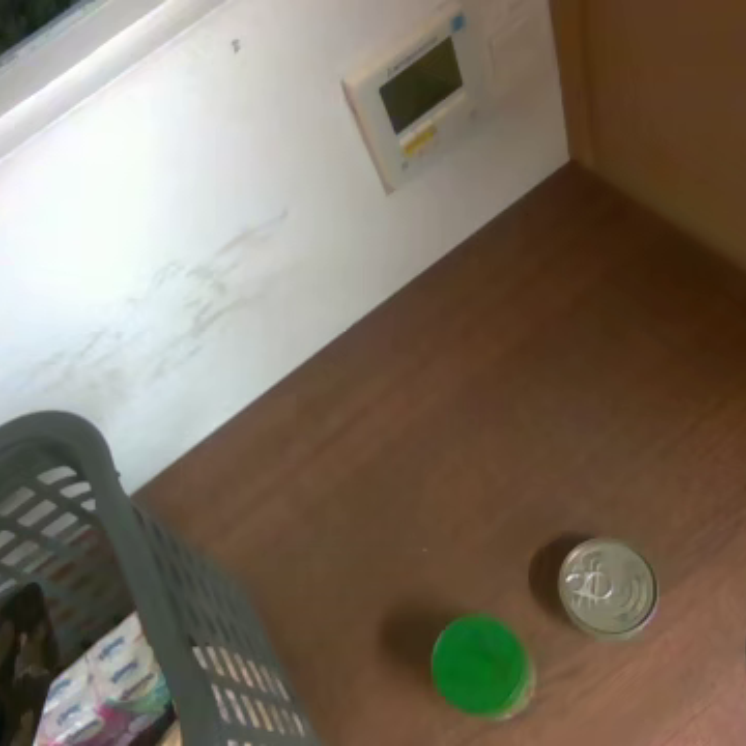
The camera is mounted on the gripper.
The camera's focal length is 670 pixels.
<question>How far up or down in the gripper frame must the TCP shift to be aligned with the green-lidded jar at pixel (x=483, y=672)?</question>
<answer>down by 12.5 inches</answer>
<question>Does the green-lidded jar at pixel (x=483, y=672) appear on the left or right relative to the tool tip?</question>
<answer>right</answer>
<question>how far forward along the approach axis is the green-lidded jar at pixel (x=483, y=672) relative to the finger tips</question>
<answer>10.6 inches</answer>
